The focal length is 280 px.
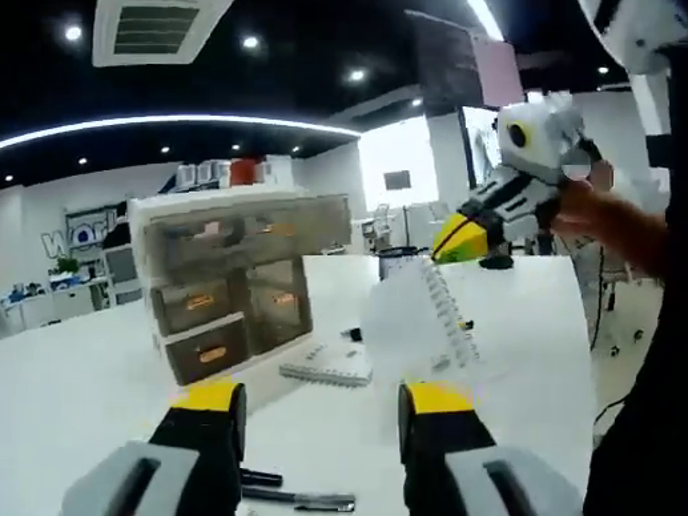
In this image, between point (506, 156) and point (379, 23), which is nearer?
point (506, 156)

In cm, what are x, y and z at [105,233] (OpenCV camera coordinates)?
(-425.5, -42.6, 368.2)

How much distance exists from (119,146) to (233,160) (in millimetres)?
2560

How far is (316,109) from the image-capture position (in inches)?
171.61

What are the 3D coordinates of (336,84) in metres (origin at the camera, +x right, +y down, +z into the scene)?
(-0.075, -2.570, 3.592)

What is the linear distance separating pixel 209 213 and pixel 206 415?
0.600 ft

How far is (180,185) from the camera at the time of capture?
451.2 centimetres

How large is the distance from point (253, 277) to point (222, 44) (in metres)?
2.995

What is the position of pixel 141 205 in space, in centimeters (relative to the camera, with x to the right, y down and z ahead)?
(-23.2, -6.0, 25.9)

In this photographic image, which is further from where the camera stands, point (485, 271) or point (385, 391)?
point (485, 271)

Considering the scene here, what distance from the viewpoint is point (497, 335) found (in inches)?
12.95

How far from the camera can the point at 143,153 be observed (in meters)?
3.984

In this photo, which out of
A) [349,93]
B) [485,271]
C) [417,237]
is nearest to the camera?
[485,271]

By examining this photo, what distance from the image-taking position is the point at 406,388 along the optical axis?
0.336 ft

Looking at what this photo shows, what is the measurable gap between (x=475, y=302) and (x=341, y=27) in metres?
3.068

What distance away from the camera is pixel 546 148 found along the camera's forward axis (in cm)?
17.6

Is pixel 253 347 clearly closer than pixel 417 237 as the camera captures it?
Yes

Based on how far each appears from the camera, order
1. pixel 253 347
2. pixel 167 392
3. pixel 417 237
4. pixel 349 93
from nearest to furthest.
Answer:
pixel 167 392
pixel 253 347
pixel 349 93
pixel 417 237

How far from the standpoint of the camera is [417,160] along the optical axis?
195.27 inches

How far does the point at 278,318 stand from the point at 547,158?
14.90 inches

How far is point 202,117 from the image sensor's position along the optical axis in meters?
3.189

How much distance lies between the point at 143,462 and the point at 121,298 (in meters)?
2.429

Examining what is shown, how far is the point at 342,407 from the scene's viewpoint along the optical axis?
24.9 cm
